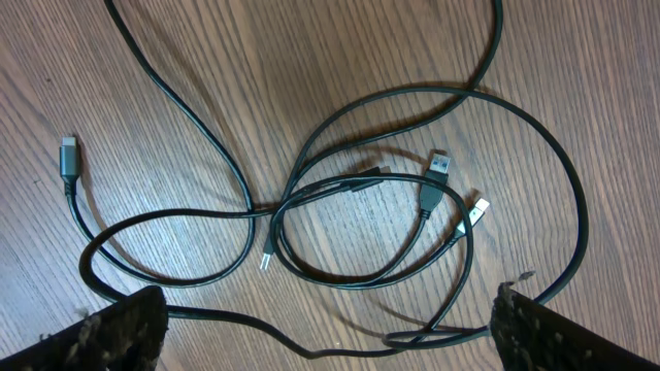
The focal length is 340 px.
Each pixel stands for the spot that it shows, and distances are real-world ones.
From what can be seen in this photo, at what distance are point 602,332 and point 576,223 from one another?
10.5 centimetres

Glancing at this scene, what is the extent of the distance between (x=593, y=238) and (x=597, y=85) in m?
0.12

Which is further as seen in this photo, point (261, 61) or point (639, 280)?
point (639, 280)

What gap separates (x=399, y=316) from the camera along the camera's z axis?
27.7 cm

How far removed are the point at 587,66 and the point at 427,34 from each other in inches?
4.43

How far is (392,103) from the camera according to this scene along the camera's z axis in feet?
0.77

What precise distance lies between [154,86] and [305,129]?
0.11 m

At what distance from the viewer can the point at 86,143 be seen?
0.25m

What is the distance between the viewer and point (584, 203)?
250mm

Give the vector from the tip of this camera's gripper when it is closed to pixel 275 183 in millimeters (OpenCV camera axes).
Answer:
(-40, -36, 155)

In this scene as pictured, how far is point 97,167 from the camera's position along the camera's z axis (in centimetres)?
25.0

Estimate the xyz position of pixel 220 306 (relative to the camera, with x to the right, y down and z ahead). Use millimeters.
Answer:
(-93, 100, 279)

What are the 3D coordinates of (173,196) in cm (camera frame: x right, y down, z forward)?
(-12.0, 0.7, 25.5)

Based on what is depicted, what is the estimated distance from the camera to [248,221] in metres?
0.26

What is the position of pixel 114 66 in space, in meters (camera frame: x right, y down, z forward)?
(-0.151, -0.084, 0.231)

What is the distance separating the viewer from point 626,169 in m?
0.24

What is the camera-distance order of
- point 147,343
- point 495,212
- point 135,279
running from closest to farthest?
point 147,343, point 495,212, point 135,279

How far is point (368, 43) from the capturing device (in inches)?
8.82

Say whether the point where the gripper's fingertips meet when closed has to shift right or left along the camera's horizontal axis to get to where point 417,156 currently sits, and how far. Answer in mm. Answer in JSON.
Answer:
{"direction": "right", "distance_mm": 63}

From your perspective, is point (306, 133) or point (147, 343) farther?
point (306, 133)

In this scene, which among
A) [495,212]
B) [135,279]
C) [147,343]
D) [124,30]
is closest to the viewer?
[147,343]

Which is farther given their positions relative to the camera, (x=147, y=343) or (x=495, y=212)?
(x=495, y=212)

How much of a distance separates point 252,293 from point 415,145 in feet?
0.57

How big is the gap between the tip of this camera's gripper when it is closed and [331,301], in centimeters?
19.0

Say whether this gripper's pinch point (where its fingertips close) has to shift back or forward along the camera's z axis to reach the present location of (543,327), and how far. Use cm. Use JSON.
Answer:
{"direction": "back", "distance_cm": 2.4}

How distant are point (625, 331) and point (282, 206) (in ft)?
0.99

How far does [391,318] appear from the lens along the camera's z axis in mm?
278
